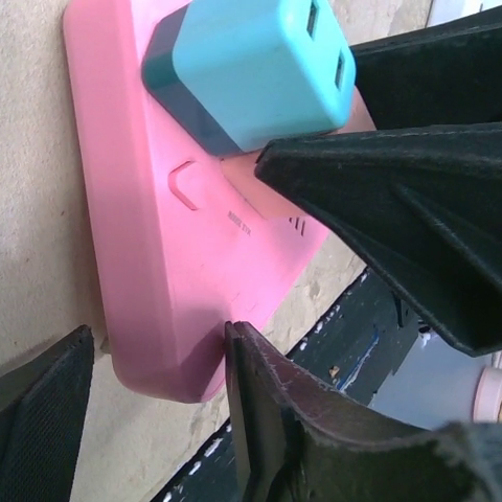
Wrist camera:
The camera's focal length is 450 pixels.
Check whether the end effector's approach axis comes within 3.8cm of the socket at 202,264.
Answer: yes
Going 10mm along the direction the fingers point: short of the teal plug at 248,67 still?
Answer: yes
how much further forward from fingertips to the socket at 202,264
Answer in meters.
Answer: 0.013m
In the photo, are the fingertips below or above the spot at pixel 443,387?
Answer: above
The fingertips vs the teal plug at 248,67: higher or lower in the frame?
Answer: lower
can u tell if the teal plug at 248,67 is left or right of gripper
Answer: right
